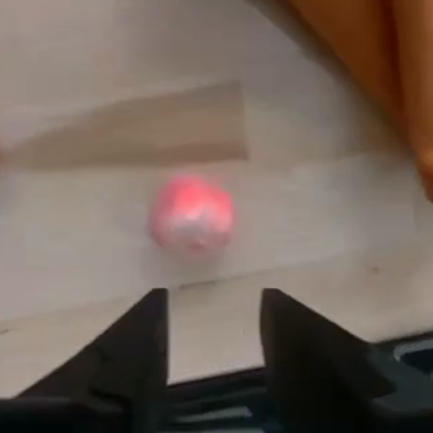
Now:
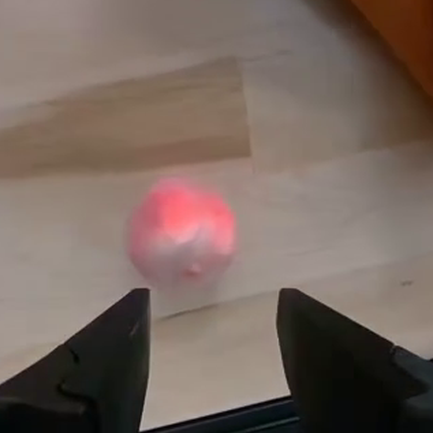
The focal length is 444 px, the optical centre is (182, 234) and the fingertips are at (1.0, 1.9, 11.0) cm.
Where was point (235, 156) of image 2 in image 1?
[235, 158]
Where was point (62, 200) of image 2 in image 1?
[99, 187]
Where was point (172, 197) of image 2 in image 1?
[185, 189]
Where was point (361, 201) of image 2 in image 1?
[336, 198]
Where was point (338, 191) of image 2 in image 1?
[318, 190]
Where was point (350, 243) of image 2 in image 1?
[328, 233]
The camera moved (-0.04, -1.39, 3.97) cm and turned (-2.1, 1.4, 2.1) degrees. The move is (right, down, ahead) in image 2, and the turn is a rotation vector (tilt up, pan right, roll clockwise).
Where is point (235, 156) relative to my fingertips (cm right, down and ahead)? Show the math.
Same point in image 1: (235, 158)
Lens distortion: small
Without the rotation = (235, 158) rotated by (2.1, -1.4, -2.1) degrees = (221, 140)
Parallax in y = 140 - 156 = -16 px
Pixels from centre = 140 - 234 = -94 px
Depth = (focal length · move down - pixels from centre · move ahead) / parallax = (444 · (-1.39) - (-94) · 3.97) / (-16) = (-617.16 - (-373.18)) / (-16) = -243.98 / (-16) = 15.2 cm
Right of the camera = (x - centre x) · depth / focal length = (235 - 182) · 15.2 / 444 = 1.8 cm
Down from the camera = (y - centre y) · depth / focal length = (156 - 234) · 15.2 / 444 = -2.7 cm
From the fingertips = (right, down, depth) - fingertips = (1.8, -2.7, 15.2) - (1.0, 1.9, 11.0) = (0.8, -4.6, 4.2) cm
Would the fingertips close on that exact spot? no
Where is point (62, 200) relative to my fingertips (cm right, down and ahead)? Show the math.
Same point in image 1: (99, 187)
Lens distortion: small
Without the rotation = (99, 187) rotated by (2.1, -1.4, -2.1) degrees = (85, 174)
Parallax in y = 174 - 200 = -26 px
Pixels from centre = 174 - 234 = -60 px
Depth = (focal length · move down - pixels from centre · move ahead) / parallax = (444 · (-1.39) - (-60) · 3.97) / (-26) = (-617.16 - (-238.2)) / (-26) = -378.96 / (-26) = 14.6 cm
Right of the camera = (x - centre x) · depth / focal length = (62 - 182) · 14.6 / 444 = -3.9 cm
Down from the camera = (y - centre y) · depth / focal length = (200 - 234) · 14.6 / 444 = -1.1 cm
From the fingertips = (right, down, depth) - fingertips = (-3.9, -1.1, 14.6) - (1.0, 1.9, 11.0) = (-4.9, -3.0, 3.6) cm
Would the fingertips close on that exact spot? no
